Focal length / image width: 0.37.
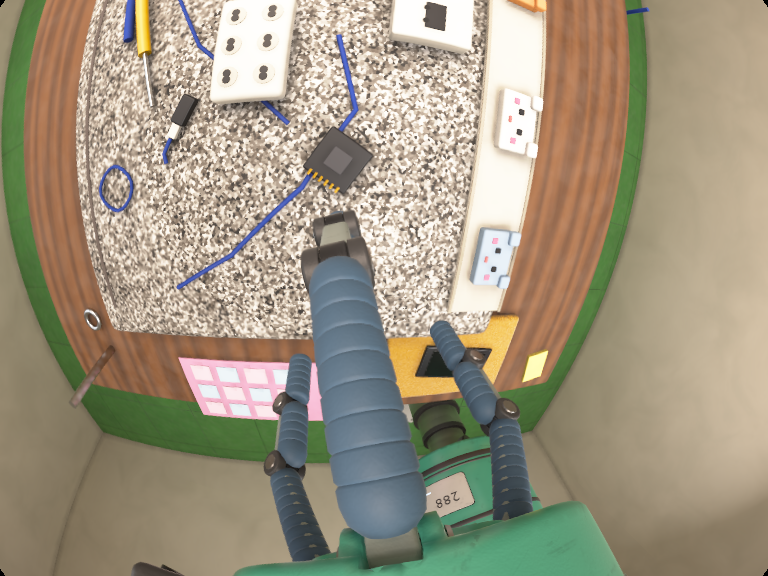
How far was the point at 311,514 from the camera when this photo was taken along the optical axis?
9.2 centimetres

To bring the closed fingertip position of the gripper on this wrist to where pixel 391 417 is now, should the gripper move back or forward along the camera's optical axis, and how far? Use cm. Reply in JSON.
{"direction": "back", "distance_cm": 12.9}

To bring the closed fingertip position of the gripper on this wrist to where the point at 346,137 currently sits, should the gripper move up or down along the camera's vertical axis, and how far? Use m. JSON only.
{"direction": "up", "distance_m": 0.193}

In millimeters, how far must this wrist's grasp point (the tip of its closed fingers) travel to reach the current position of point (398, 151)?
247

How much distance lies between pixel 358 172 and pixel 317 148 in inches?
2.25

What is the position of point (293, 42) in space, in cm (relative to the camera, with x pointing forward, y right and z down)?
(24.3, -10.8, -29.4)

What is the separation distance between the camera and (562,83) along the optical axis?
1.124 feet

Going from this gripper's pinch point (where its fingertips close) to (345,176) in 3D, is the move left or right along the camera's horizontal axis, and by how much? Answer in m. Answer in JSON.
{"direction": "left", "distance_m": 0.032}

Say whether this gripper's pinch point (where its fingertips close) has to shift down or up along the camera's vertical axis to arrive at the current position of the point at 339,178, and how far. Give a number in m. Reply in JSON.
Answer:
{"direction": "up", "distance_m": 0.149}

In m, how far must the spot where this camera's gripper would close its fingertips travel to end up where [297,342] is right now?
0.356

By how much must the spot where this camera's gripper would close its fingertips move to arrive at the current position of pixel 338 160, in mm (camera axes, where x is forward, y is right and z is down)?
(133, -39, -166)

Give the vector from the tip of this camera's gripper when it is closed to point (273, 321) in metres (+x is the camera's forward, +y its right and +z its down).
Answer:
(0.236, -0.154, 0.032)

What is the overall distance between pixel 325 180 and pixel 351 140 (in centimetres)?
5.7

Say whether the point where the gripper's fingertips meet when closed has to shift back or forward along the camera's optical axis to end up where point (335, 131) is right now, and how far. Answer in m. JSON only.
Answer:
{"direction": "forward", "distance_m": 0.120}

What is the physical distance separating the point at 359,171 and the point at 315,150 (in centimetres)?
5.9

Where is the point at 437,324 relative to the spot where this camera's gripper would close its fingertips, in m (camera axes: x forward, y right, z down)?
(0.016, 0.050, 0.006)

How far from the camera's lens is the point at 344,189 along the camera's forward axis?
0.329 metres

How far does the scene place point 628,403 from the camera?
126.9 cm

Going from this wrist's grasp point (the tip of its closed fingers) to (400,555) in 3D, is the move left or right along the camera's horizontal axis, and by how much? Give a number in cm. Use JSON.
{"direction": "right", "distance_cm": 1.6}

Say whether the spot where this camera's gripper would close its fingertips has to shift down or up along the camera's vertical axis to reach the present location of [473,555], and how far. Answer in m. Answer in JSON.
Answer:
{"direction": "down", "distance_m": 0.020}
